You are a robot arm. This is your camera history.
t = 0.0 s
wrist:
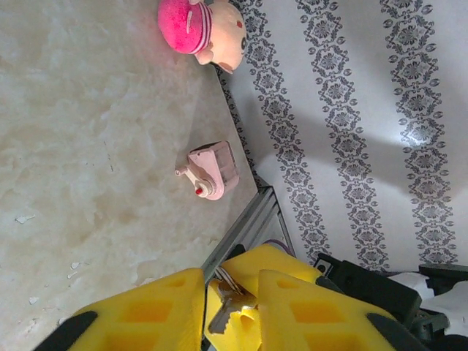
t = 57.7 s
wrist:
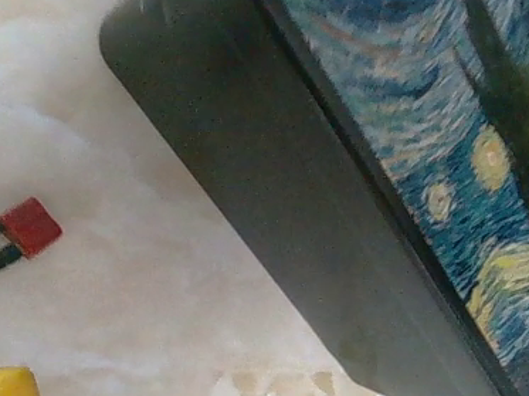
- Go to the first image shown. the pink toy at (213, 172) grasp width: 9.1 centimeters
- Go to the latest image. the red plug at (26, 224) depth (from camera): 14.7 centimeters
